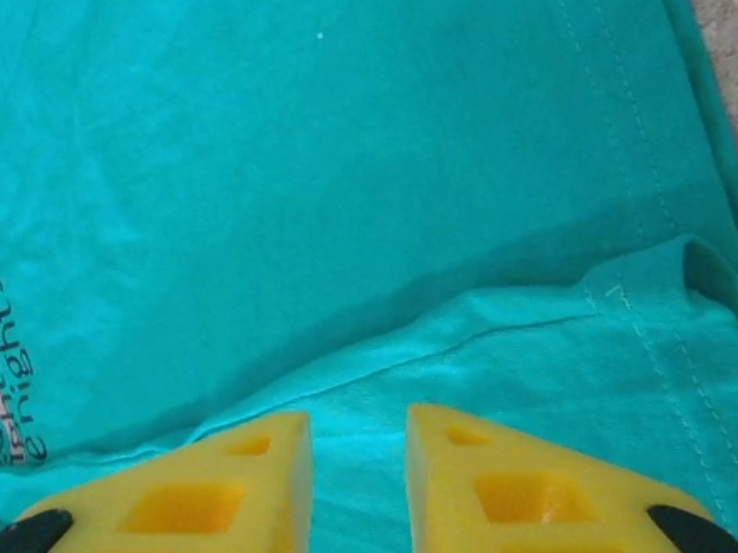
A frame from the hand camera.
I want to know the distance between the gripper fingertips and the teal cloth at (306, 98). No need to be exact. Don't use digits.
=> Ten centimetres.
